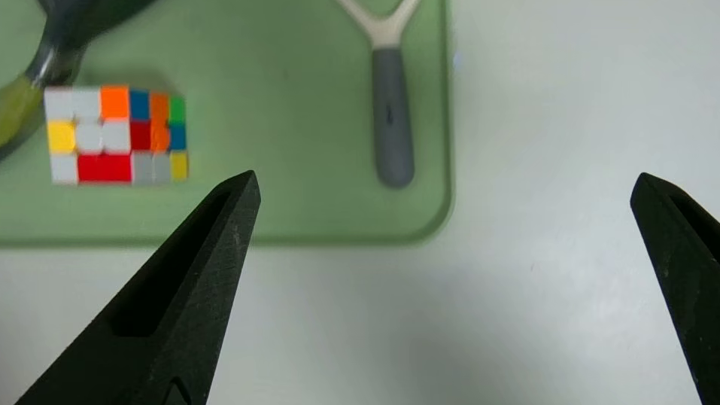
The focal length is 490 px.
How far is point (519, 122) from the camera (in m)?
0.304
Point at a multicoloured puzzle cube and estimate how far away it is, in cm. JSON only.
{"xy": [115, 123], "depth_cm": 27.9}
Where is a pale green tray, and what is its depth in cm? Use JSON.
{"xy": [249, 41], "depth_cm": 32.0}
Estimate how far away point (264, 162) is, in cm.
32.9
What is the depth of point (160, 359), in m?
0.070
